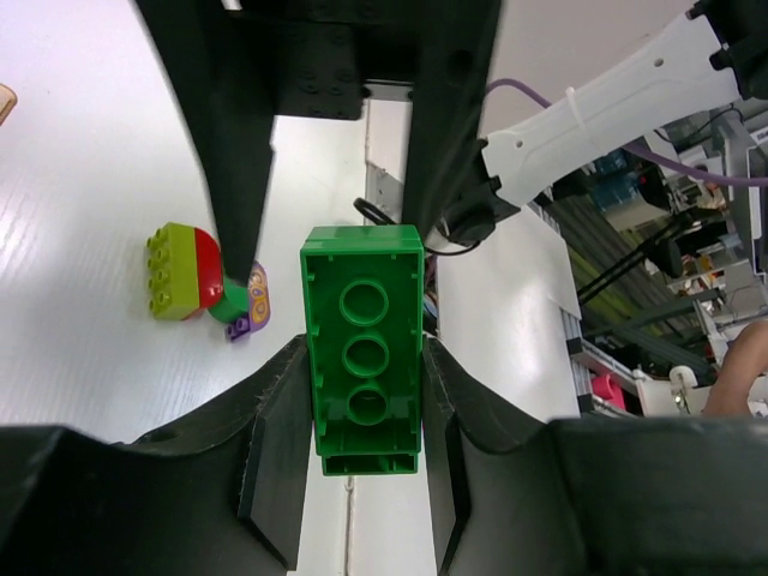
the long green brick at (361,270) longest dimension ... 7.6 cm.
the long green brick at (361,270) span across ... 3.1 cm.
Distance (the yellow-green brick at (172,263), the purple lego at (238,329)) ... 7.1 cm.
more distant: the yellow-green brick at (172,263) or the long green brick at (361,270) ... The yellow-green brick.
